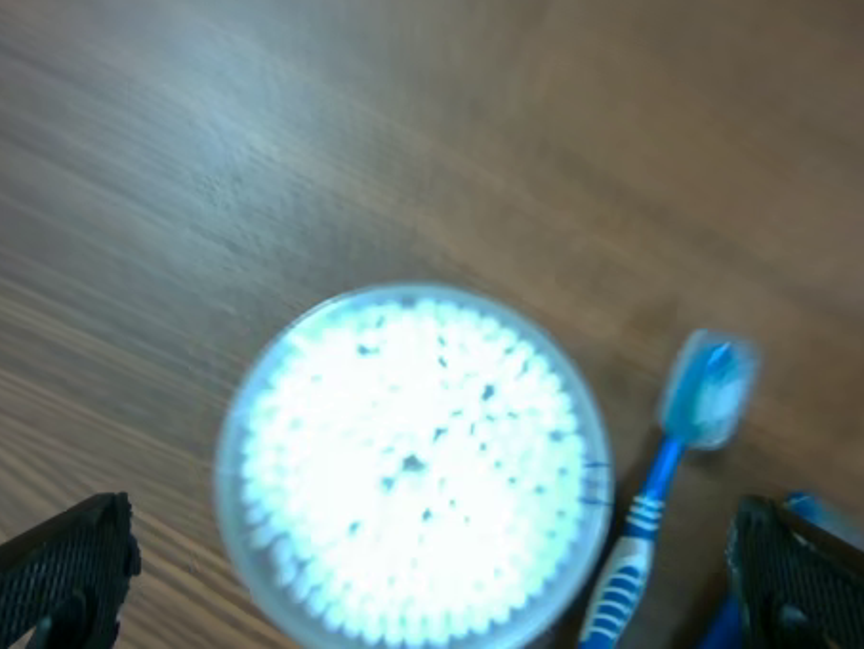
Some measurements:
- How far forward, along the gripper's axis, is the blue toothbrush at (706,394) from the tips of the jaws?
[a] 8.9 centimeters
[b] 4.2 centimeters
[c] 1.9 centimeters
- [a] 8.9 centimeters
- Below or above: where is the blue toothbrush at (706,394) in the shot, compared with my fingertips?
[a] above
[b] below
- [a] above
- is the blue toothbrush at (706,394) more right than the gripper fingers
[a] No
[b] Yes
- [b] Yes
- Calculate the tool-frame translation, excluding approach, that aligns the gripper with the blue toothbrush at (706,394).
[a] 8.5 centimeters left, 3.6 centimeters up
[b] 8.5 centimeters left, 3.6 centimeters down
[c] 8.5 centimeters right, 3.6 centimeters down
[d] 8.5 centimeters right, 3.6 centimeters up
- [c] 8.5 centimeters right, 3.6 centimeters down
